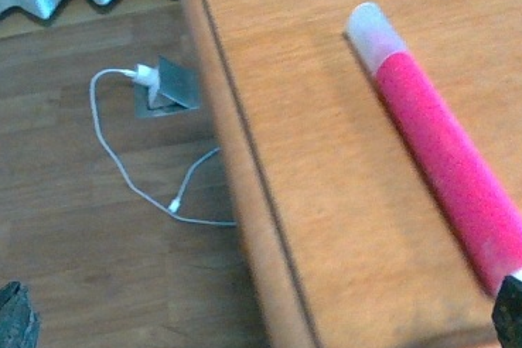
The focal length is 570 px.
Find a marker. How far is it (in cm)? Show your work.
Pixel: (450, 164)
Endpoints: (423, 175), (472, 141)
Size in pixels = sqrt((472 - 423)^2 + (175 - 141)^2) = 60 px
True size: about 1.8 cm
Distance from the camera = focal length * true size / size in pixels = 570 * 1.8 / 60 = 17.1 cm
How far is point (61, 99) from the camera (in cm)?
110.1
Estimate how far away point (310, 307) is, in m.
0.16
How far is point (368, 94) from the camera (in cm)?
21.8
